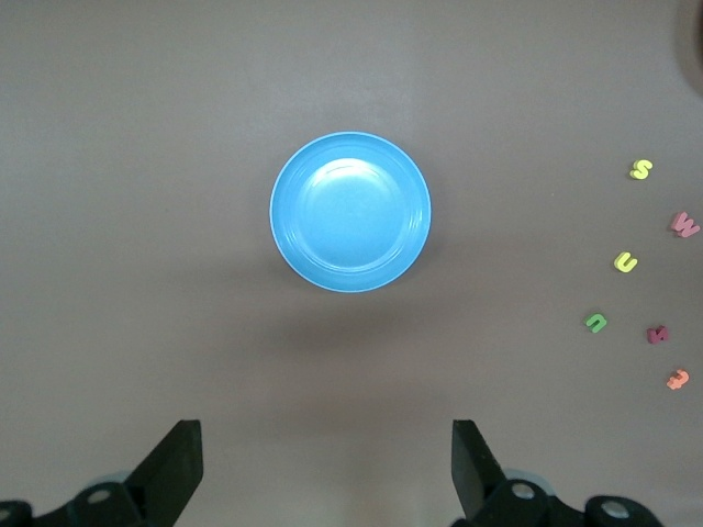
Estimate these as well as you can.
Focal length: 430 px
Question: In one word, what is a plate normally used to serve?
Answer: Food

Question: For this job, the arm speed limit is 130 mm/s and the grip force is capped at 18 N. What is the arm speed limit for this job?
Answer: The arm speed limit is 130 mm/s.

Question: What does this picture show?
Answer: A blue plate and several small colorful letters lie on a plain gray-brown surface, with two dark gripper fingers at the bottom edge.

Question: How far off is point <178, 182> from whoever took this picture? A rough figure will do.
Answer: 529 millimetres

Question: Point <644, 192> — depth? A rough figure will do.
Answer: 559 millimetres

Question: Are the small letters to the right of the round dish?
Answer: Yes, the small letters are all to its right.

Question: In this picture, how far from the camera is the blue plate at <352, 211>? A rough figure will do.
Answer: 540 millimetres

